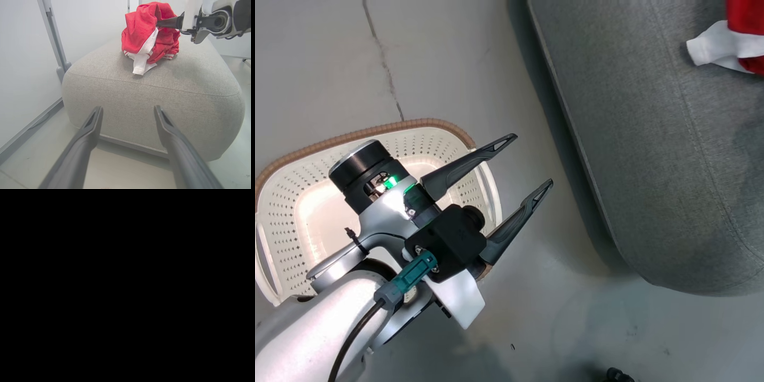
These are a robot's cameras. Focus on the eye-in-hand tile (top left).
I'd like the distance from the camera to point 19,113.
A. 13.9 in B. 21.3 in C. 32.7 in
B. 21.3 in
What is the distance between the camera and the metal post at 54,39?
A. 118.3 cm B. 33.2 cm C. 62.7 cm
C. 62.7 cm
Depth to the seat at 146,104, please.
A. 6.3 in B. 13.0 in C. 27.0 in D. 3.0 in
B. 13.0 in
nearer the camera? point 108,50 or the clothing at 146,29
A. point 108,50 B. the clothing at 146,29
B. the clothing at 146,29
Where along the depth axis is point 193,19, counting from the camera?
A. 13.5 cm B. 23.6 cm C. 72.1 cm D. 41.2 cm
B. 23.6 cm
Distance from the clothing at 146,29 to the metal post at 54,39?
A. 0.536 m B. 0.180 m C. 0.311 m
A. 0.536 m
